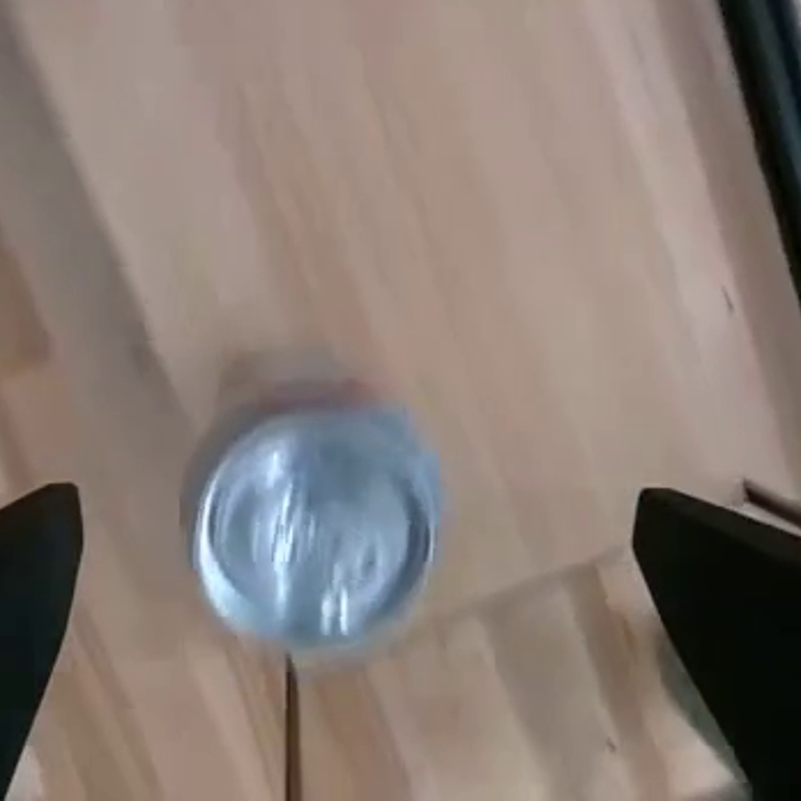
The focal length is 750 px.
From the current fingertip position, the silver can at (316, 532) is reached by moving 0.3 in left, 1.4 in down and 2.0 in forward.
